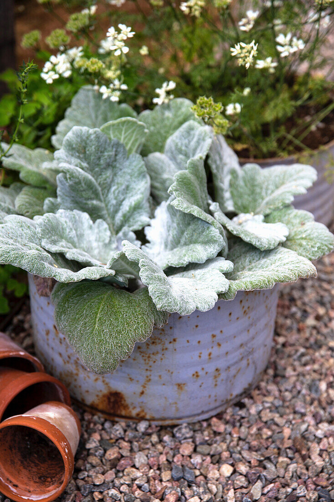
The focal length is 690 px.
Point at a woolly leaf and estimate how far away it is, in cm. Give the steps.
Position in the image: (104, 321)
Opposite edges: (55, 312), (160, 326)
Span in pixels = √((160 − 55)² + (326 − 312)²) = 106 px
True span ≈ 11.7 cm
Depth = focal length × true span ÷ span in pixels = 690 × 11.7 ÷ 106 = 76.2 cm
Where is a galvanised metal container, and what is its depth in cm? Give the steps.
Position in the image: (169, 362)
Opposite edges: (47, 370), (269, 350)
Span in pixels = √((269 − 47)² + (370 − 350)²) = 223 px
True span ≈ 27.6 cm
Depth = focal length × true span ÷ span in pixels = 690 × 27.6 ÷ 223 = 85.4 cm
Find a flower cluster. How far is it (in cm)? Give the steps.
Position in the image: (60, 65)
Opposite edges: (43, 78), (81, 48)
Span in pixels = √((81 − 43)² + (78 − 48)²) = 48 px
True span ≈ 6.5 cm
Depth = focal length × true span ÷ span in pixels = 690 × 6.5 ÷ 48 = 93.4 cm
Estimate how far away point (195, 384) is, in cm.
85.3
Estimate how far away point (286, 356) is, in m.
1.014
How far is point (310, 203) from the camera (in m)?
1.170
